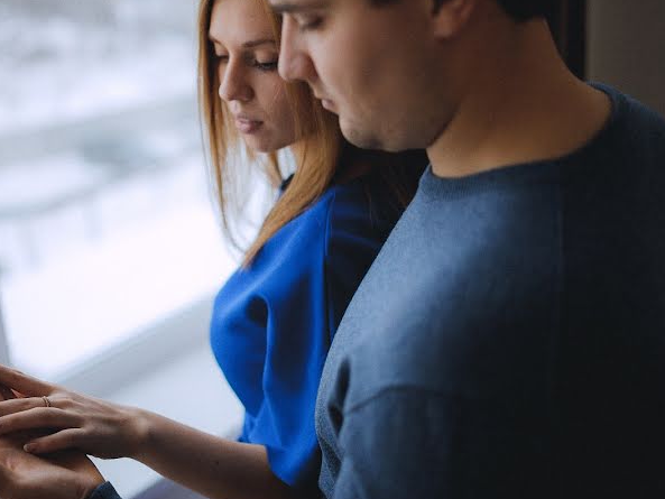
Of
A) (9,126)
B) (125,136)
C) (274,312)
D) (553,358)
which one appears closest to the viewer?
(553,358)

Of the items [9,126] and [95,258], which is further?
[95,258]

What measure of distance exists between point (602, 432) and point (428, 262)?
0.61 ft

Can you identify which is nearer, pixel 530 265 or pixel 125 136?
pixel 530 265

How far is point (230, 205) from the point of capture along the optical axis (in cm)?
123

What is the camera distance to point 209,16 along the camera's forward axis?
99cm

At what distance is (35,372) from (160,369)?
10.9 inches

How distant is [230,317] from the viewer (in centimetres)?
96

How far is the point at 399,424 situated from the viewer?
562 millimetres

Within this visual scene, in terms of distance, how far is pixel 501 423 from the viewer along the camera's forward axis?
0.56m

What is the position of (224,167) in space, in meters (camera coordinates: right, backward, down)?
(-0.17, -1.20, -0.13)

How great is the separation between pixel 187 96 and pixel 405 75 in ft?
3.82

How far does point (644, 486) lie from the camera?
64 centimetres

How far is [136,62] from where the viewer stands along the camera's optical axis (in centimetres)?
157

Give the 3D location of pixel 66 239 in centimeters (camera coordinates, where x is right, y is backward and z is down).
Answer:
(-56, -158, -2)

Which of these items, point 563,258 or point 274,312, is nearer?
point 563,258

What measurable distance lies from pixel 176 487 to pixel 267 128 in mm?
656

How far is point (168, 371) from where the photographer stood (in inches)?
61.7

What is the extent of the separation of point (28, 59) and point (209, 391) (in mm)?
723

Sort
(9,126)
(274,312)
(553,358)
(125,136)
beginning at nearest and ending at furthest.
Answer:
(553,358) < (274,312) < (9,126) < (125,136)

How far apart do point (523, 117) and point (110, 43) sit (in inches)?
44.0

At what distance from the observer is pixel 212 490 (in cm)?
94

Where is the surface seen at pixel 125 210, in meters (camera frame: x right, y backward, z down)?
(-0.47, -1.68, -0.09)
